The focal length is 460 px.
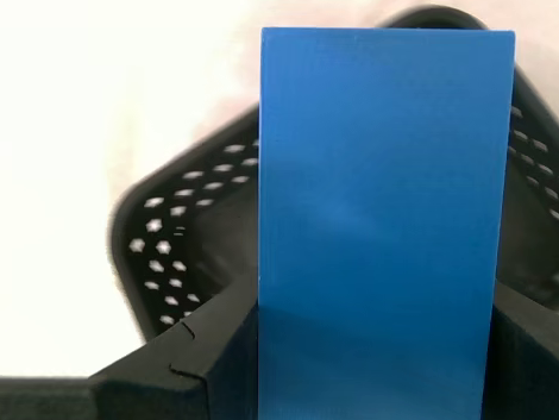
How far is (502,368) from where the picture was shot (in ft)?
0.25

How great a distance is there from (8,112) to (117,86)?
0.272 feet

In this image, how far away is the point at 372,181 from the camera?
78mm

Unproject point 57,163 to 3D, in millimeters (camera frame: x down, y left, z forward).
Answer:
(-30, 142, 309)

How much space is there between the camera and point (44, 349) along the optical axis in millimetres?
291

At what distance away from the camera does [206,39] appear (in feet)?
0.95

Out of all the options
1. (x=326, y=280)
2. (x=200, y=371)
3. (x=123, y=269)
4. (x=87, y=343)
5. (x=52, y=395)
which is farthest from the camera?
(x=87, y=343)

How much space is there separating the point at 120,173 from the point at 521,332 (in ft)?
0.87

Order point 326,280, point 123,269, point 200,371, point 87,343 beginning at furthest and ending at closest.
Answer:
point 87,343 → point 123,269 → point 326,280 → point 200,371

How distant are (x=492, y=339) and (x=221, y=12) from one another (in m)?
0.27

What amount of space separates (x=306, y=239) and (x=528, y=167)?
0.541 ft

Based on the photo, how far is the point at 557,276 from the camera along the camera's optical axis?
197mm

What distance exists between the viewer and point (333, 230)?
0.08m

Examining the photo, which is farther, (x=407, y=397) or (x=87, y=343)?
(x=87, y=343)

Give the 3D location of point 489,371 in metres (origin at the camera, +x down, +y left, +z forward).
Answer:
(0.029, -0.038, 0.080)

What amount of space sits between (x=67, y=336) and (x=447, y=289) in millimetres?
267

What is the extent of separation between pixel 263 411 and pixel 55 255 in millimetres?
251

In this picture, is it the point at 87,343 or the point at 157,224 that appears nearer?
the point at 157,224

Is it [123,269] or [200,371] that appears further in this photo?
[123,269]

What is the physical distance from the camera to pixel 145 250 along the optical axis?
0.22 m

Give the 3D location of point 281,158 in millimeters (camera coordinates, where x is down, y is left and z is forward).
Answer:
(-9, 0, 80)

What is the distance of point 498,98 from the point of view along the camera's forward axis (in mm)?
71

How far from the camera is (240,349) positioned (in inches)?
2.88
